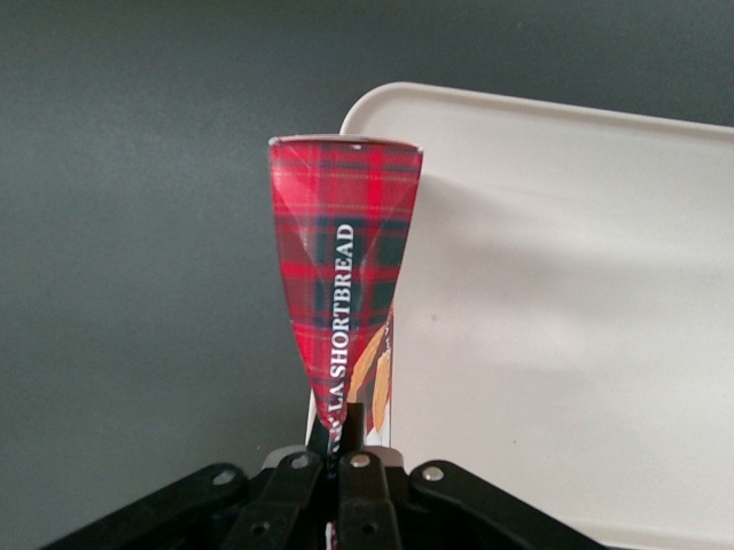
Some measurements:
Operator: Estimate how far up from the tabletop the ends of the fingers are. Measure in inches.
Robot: 4
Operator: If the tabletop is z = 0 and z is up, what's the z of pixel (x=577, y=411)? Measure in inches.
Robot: 0
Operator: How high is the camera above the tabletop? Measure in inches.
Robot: 10
